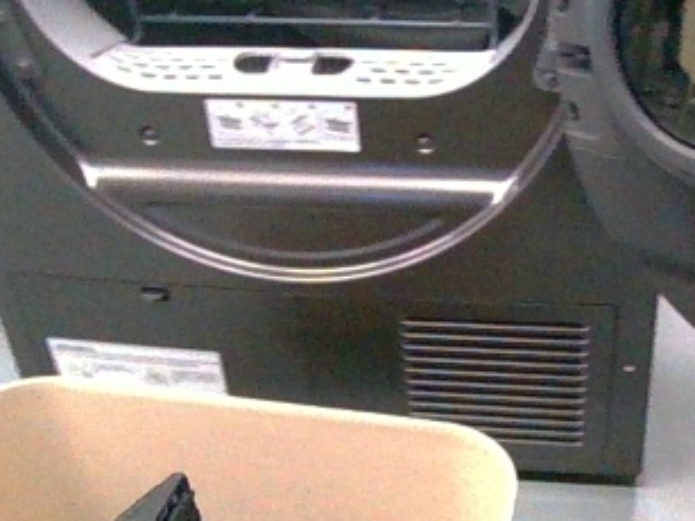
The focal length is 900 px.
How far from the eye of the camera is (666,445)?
2.714ft

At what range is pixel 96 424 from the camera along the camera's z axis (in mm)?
607

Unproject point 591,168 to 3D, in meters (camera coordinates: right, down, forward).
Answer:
(0.156, -0.059, 0.563)

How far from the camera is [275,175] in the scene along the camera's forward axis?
73.9 centimetres

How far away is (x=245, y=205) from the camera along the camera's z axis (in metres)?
0.752

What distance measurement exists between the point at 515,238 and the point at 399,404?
7.93 inches

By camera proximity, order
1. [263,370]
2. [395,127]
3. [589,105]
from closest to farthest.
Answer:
[589,105] < [395,127] < [263,370]

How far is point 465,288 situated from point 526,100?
162mm

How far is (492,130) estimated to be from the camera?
0.665 meters

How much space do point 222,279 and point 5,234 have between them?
0.194m

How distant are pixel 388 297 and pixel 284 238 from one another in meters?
0.098

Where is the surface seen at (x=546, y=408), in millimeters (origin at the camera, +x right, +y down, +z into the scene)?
(171, 128, 759)

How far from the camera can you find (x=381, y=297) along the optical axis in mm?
750

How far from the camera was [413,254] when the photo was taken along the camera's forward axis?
726 millimetres

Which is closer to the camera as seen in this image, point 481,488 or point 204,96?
point 481,488

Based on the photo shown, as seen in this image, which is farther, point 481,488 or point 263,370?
point 263,370

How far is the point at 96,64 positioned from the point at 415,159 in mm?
263

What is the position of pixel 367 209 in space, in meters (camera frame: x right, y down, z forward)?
(0.017, -0.040, 0.722)

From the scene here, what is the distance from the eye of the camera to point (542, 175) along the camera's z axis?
656mm

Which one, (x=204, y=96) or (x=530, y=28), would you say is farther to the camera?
(x=204, y=96)

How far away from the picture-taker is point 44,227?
0.807m

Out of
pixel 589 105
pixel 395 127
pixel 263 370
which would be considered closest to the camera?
pixel 589 105

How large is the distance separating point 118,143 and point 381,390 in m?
0.301
